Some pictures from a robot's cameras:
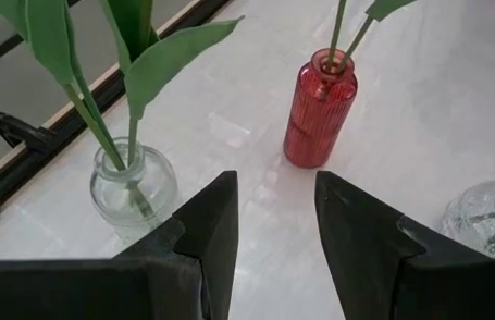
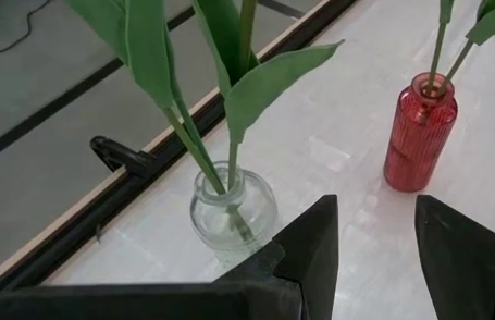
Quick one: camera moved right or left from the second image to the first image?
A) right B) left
A)
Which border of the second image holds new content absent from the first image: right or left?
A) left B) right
A)
